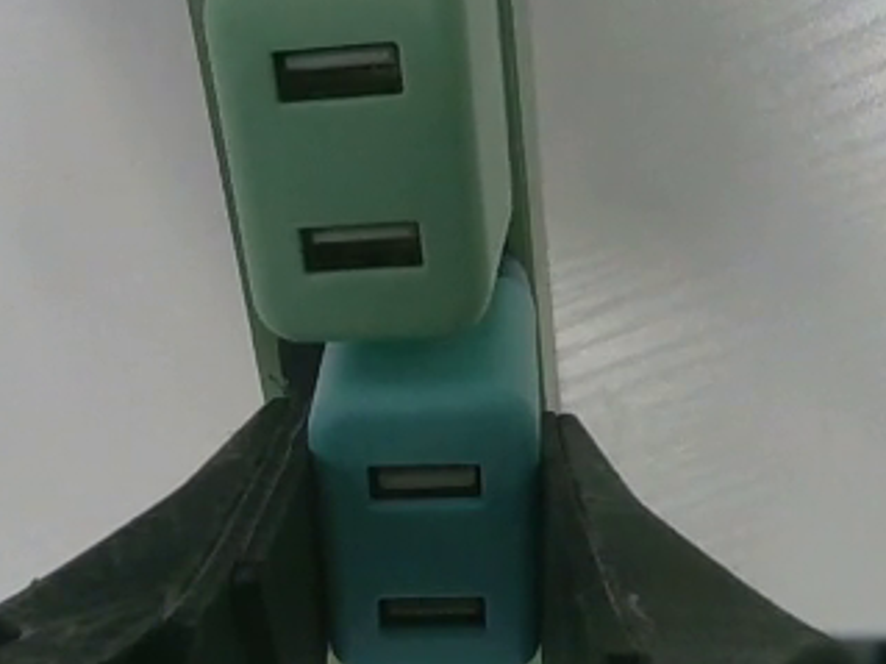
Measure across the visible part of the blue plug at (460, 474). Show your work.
Actual size ≈ 2.3 cm
Opposite edges: (321, 486), (537, 468)
Apparent size = sqrt((537 - 321)^2 + (486 - 468)^2) = 217 px
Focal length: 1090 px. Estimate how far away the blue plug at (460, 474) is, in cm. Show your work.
Depth = focal length * actual size / apparent size = 1090 * 2.3 / 217 = 11.6 cm
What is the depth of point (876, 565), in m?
0.205
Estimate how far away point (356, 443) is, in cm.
11.3
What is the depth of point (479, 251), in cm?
10.5
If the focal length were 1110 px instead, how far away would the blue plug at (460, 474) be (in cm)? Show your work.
Depth = focal length * actual size / apparent size = 1110 * 2.3 / 217 = 11.8 cm
